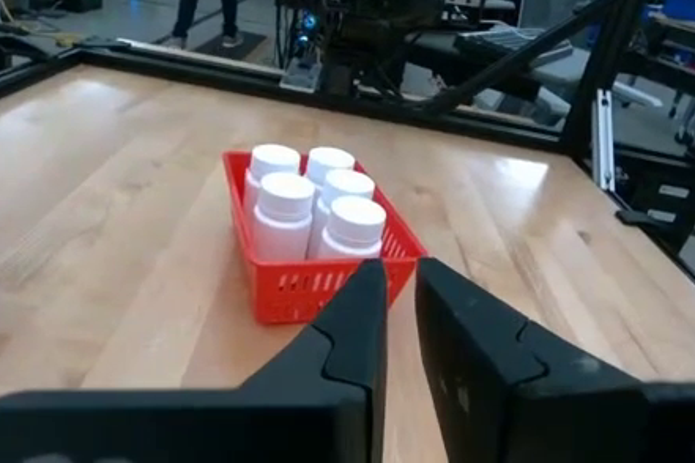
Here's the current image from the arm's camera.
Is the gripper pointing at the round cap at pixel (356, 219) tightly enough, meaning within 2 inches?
No
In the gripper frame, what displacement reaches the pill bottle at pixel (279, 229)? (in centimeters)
It's 5.5 centimeters left, 8.1 centimeters down and 19.7 centimeters forward in the gripper's frame.
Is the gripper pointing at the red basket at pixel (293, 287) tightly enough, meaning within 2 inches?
No
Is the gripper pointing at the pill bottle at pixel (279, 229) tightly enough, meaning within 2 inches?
No
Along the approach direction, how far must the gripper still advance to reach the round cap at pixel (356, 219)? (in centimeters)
I'd say 19.4 centimeters.
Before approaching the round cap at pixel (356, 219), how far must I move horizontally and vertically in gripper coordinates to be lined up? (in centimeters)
Aligning the claw with the round cap at pixel (356, 219) in the gripper's frame takes 0.6 centimeters left and 7.4 centimeters down.
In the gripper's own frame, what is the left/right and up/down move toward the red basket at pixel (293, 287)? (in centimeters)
The sideways and vertical offset from the gripper's axis to the red basket at pixel (293, 287) is 4.3 centimeters left and 10.4 centimeters down.
